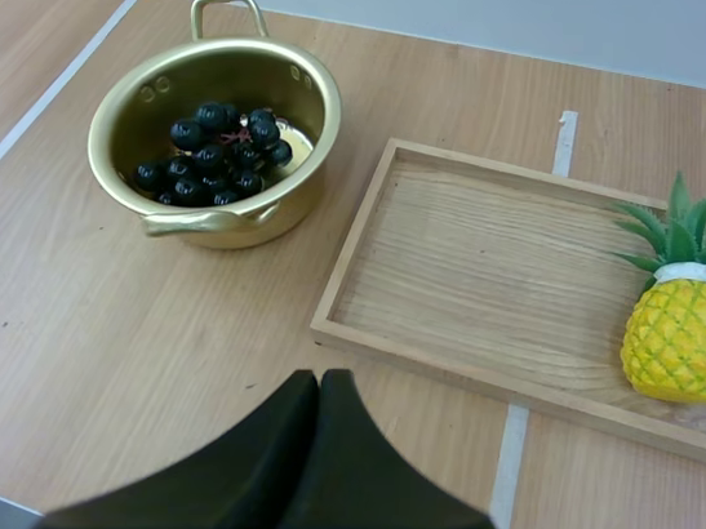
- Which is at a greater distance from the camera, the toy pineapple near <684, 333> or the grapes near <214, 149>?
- the grapes
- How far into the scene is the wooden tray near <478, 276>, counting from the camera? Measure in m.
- 0.328 m
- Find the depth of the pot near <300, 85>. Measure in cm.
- 37.1 cm
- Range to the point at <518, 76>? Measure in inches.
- 16.7 in
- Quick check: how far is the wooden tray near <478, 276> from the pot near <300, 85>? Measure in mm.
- 191 mm
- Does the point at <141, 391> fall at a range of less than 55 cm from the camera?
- yes
